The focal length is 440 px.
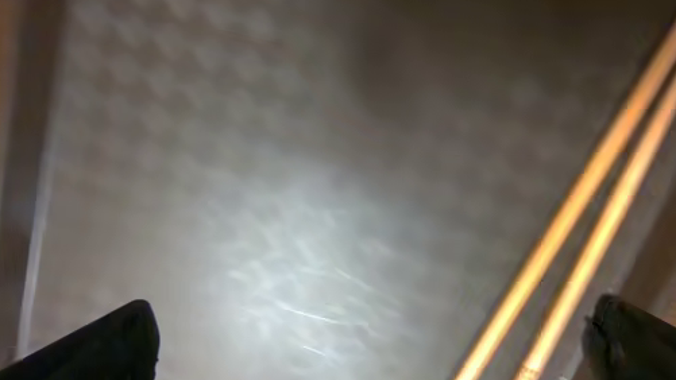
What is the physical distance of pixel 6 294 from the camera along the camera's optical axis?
0.776ft

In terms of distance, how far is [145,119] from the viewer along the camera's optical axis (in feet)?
0.669

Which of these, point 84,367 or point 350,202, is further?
point 350,202

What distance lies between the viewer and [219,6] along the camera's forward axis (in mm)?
187

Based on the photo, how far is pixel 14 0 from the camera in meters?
0.191

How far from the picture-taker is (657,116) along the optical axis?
0.176 meters

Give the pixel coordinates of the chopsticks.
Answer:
(618, 197)

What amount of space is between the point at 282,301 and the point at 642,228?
17.1 cm

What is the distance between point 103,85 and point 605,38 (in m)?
0.219

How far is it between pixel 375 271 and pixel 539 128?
9.9 centimetres

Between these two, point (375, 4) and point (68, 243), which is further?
point (68, 243)

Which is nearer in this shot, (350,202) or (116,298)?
(350,202)

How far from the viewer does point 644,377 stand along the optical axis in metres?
0.076

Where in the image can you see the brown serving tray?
[274,139]

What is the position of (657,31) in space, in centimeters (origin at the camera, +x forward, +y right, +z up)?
(16.9, 13.1, 6.5)

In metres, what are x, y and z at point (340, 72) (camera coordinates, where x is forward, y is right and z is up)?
(0.188, 0.001, 0.051)

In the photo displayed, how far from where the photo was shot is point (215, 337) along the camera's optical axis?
0.753 ft

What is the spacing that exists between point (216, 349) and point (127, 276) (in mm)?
58

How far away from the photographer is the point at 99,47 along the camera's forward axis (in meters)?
0.198
